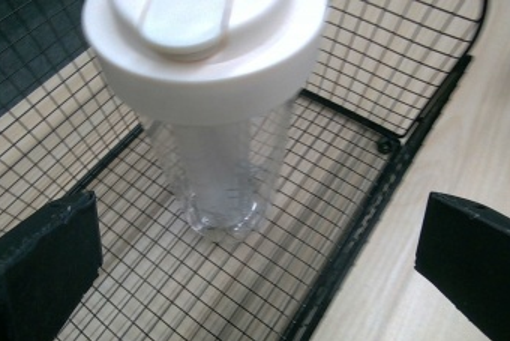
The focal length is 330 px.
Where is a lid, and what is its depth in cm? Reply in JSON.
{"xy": [206, 60], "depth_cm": 9.2}
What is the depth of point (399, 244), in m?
0.25
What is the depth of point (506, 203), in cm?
25.9
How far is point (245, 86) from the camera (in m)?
0.10
